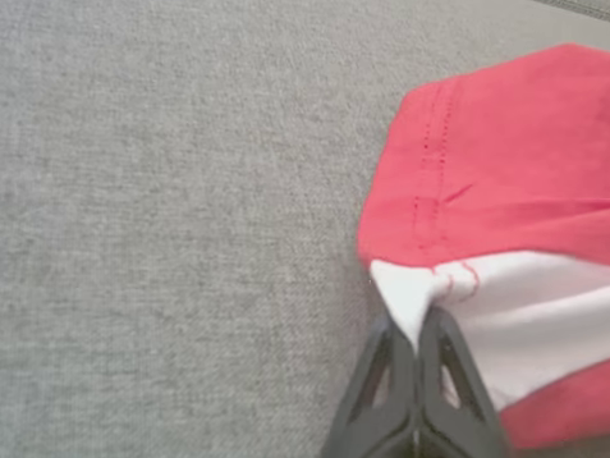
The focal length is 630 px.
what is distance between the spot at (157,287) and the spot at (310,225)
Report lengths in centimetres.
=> 4.0 cm.
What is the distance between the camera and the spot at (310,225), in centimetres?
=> 15.3 cm.
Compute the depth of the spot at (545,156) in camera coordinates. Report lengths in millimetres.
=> 154 mm.
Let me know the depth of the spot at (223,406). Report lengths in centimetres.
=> 11.4 cm.
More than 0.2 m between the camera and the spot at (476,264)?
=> No.
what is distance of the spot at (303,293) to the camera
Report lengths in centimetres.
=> 13.7 cm.
